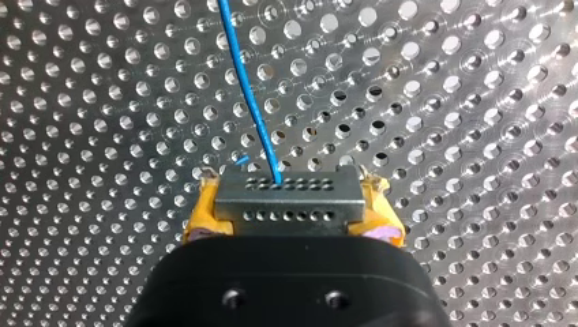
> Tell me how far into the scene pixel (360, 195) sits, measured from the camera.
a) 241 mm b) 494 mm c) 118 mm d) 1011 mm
c)
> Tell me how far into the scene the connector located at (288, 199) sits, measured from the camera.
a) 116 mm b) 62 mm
a)
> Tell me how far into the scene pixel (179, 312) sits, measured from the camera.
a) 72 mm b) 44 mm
a)
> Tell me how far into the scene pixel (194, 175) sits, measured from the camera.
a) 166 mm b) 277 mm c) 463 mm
b)
